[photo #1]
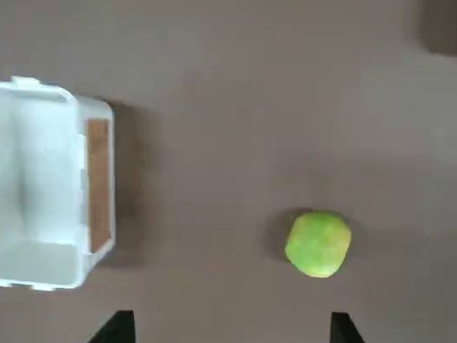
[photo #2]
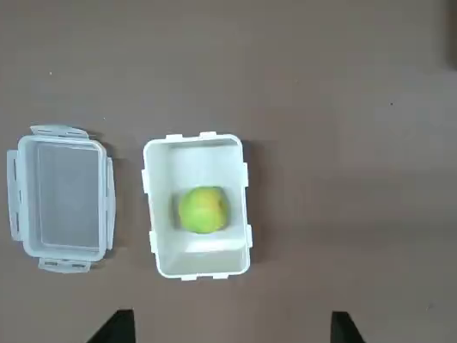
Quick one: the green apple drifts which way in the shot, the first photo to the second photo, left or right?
left

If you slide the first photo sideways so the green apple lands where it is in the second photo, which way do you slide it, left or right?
left

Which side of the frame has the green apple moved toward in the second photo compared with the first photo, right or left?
left

